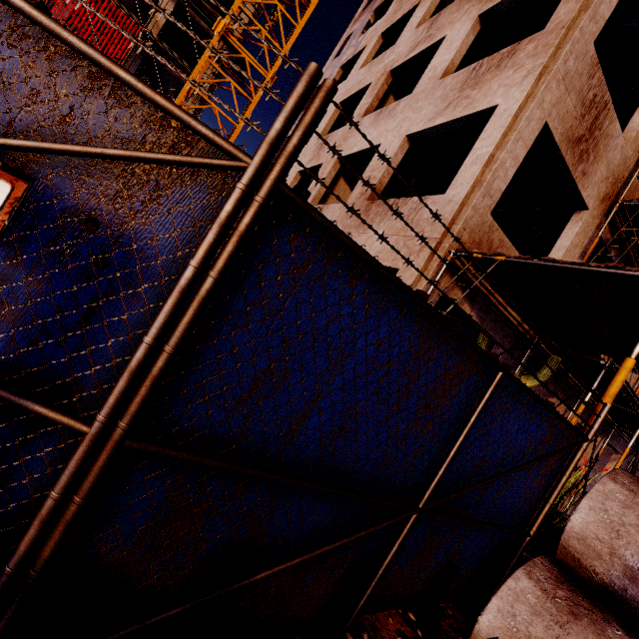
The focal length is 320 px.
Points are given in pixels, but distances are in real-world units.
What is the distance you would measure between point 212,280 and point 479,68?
32.6 ft

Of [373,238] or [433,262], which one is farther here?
[373,238]

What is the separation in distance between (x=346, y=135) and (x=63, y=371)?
1408 centimetres

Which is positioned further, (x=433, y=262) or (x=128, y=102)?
(x=433, y=262)

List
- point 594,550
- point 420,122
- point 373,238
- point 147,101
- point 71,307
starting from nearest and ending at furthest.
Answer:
1. point 147,101
2. point 71,307
3. point 594,550
4. point 373,238
5. point 420,122

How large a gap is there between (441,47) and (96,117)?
12607 millimetres

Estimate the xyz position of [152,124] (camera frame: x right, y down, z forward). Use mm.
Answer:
(-603, -703, 1151)

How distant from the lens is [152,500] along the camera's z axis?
1372 mm

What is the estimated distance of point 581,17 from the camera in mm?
6211

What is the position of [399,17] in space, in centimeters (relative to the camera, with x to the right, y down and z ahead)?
(370, -1391, 1471)

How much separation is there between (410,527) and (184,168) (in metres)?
2.51

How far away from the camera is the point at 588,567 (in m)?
2.81

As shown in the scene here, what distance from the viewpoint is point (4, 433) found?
1.18 meters

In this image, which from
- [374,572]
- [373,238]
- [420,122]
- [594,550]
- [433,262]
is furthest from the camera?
[420,122]

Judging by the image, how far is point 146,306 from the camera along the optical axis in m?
1.19

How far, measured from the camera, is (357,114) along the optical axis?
1301cm

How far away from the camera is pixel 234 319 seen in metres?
1.32

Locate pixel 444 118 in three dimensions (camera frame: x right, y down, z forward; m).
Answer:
(3.13, -5.02, 7.97)

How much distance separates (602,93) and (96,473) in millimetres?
10593

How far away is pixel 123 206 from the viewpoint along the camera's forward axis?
1164 mm

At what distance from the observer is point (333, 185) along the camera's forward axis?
43.4ft

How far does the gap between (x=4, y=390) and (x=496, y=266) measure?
6154mm

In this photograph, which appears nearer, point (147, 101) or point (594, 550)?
point (147, 101)
